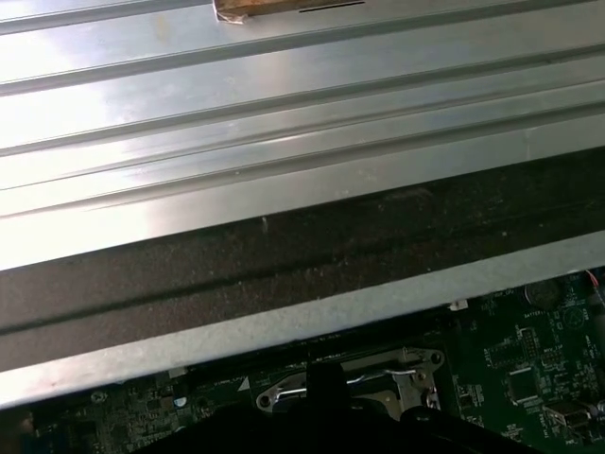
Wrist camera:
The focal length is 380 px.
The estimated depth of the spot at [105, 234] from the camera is 0.23 meters.
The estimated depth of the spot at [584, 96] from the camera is 0.25 meters.
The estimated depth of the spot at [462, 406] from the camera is 0.20 meters.
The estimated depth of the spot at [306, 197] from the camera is 0.23 meters.
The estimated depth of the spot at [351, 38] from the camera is 0.24 meters.
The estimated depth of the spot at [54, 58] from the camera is 0.23 meters.
